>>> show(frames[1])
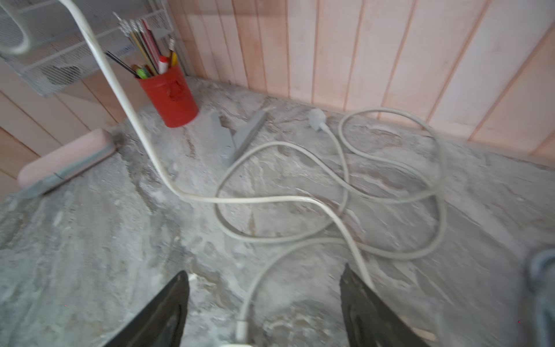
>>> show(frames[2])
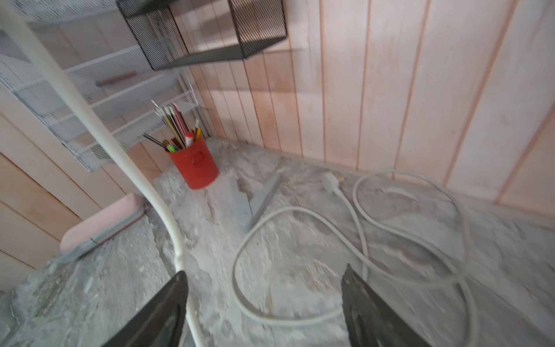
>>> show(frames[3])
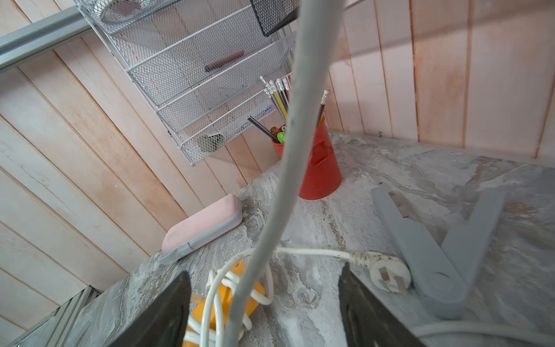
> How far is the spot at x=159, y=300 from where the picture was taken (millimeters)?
74 millimetres
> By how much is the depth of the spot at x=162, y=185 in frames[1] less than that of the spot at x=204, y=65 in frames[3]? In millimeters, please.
66 millimetres
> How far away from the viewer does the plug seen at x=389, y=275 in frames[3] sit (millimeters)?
193 millimetres
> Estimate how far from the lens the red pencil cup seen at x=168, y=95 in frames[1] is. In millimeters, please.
417 millimetres
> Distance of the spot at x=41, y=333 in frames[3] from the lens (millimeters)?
423 millimetres
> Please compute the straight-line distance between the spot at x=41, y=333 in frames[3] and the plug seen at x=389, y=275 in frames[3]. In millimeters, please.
698 millimetres
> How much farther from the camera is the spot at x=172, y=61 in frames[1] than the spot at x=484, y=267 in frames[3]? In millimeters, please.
228 millimetres
